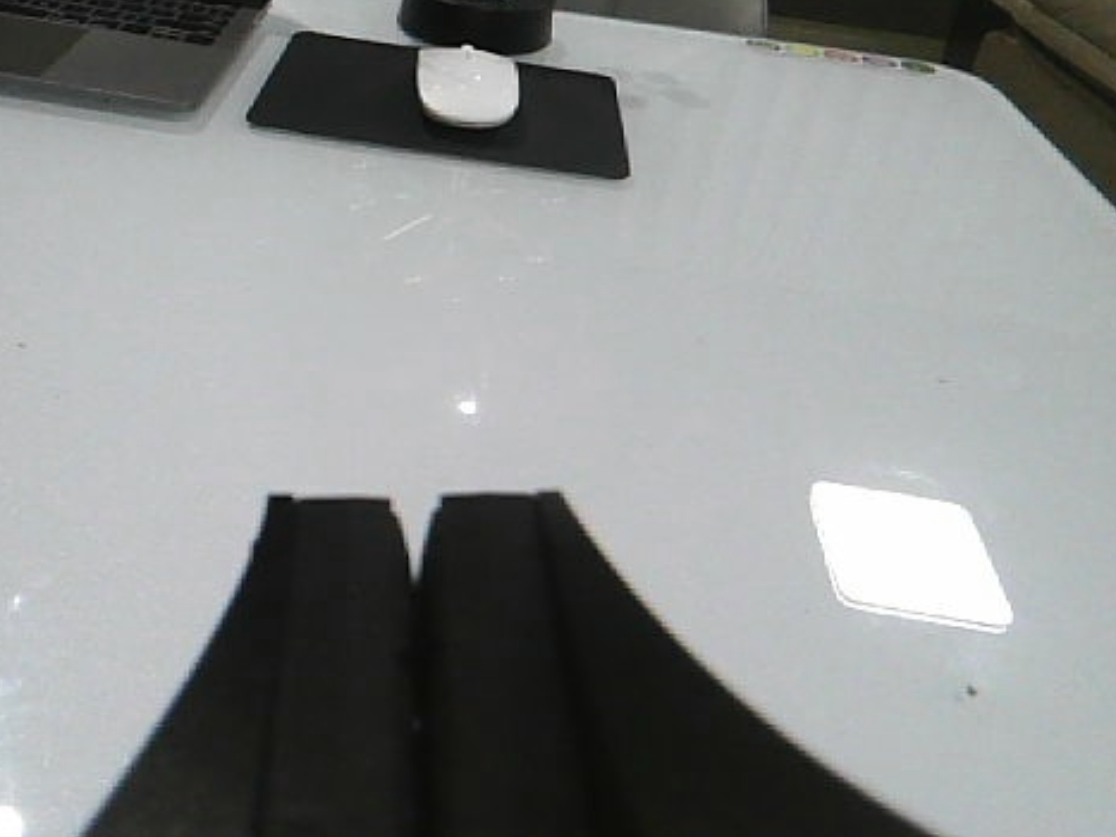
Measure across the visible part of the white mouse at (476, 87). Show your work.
Actual size ~ 5.7 cm
Opposite edges: (417, 87), (517, 87)
Size in the image = 517 - 417 = 100 px
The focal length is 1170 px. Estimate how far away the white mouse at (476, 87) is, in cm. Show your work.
Depth = focal length * actual size / size in the image = 1170 * 5.7 / 100 = 66.7 cm
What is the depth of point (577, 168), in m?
0.625
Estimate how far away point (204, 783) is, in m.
0.075
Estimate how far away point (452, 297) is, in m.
0.496
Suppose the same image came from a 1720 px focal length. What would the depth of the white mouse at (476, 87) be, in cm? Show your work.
Depth = focal length * actual size / size in the image = 1720 * 5.7 / 100 = 98.0 cm
